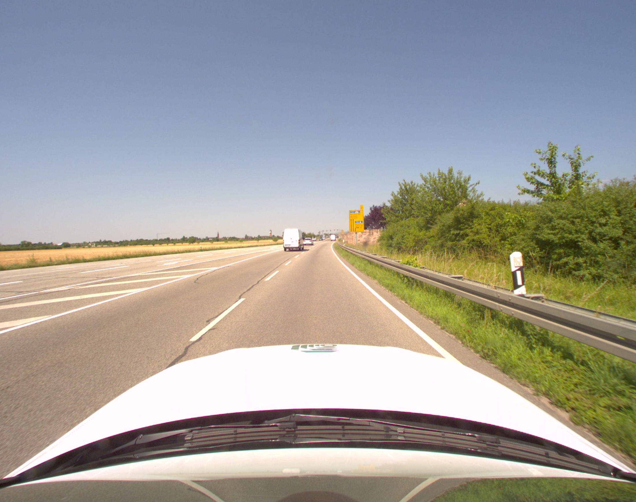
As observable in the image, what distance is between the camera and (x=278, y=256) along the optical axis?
23.4 m

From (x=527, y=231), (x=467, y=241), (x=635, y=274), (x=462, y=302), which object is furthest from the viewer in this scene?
(x=467, y=241)

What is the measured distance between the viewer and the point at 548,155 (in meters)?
10.4

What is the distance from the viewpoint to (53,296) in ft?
24.6

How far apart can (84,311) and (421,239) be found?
19.0 meters

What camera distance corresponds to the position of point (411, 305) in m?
6.26

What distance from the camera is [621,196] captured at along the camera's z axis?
7213 mm

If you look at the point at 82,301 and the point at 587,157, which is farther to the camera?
the point at 587,157

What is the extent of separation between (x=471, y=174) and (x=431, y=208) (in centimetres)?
356

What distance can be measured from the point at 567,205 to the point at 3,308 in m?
14.6

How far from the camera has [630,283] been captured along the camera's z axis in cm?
664

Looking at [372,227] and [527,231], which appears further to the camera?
[372,227]

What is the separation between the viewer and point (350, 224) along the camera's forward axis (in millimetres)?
37119

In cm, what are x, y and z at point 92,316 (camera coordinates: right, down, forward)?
(-453, 129, 556)

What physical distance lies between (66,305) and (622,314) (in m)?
11.6

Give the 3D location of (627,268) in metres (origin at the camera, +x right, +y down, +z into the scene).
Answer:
(7.30, 0.40, 6.86)

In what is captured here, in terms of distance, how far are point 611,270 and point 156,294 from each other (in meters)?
11.6

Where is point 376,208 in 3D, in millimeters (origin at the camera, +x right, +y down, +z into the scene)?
(9583, -6935, 46525)

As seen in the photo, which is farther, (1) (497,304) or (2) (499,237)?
(2) (499,237)

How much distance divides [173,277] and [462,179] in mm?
19243

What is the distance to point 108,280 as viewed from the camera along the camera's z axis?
10415mm

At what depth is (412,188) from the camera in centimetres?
2913

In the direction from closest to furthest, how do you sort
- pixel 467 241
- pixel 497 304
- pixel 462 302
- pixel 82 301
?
1. pixel 497 304
2. pixel 462 302
3. pixel 82 301
4. pixel 467 241
